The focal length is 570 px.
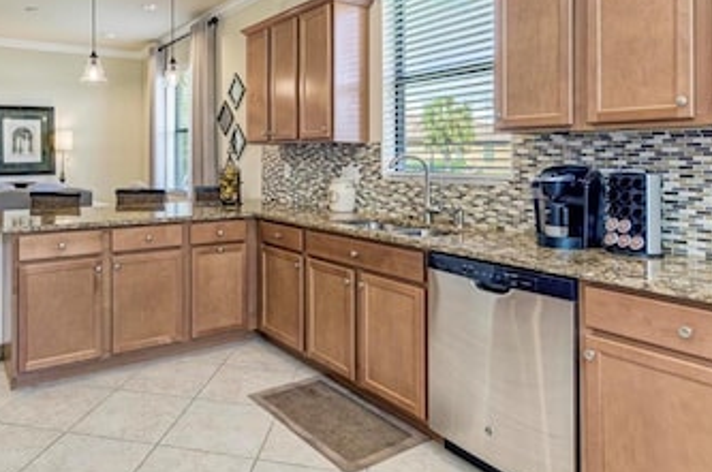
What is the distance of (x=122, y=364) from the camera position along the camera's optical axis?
339 cm

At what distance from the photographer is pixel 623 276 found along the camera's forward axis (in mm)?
2033

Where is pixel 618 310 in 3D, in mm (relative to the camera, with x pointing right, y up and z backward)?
(796, -210, -2004)

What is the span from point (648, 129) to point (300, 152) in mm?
2681

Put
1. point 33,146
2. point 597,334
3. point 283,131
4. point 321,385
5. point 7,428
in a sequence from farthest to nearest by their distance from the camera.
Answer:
point 33,146
point 283,131
point 321,385
point 7,428
point 597,334

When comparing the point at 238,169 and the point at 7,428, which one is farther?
the point at 238,169

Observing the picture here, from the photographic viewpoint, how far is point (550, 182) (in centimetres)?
250

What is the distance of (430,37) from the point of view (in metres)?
3.35

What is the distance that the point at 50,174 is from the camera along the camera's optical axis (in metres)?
6.90

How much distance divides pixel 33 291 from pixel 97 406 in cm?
71

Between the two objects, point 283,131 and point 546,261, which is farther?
point 283,131

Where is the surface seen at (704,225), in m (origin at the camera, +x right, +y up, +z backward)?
(1.24, 0.07, -2.35)

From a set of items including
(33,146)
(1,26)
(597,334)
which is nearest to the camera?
(597,334)

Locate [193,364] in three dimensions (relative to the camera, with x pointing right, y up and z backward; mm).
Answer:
(-1019, -768, -3511)

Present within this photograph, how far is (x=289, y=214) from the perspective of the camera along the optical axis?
374cm

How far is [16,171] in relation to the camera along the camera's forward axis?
6.56m

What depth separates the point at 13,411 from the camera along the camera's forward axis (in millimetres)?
2774

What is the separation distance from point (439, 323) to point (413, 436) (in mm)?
585

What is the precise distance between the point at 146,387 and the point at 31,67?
5.47 meters

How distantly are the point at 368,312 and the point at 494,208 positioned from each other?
2.72 feet

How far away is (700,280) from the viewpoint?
1.97m

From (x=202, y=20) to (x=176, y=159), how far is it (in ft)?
6.42

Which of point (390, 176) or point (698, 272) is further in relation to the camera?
point (390, 176)
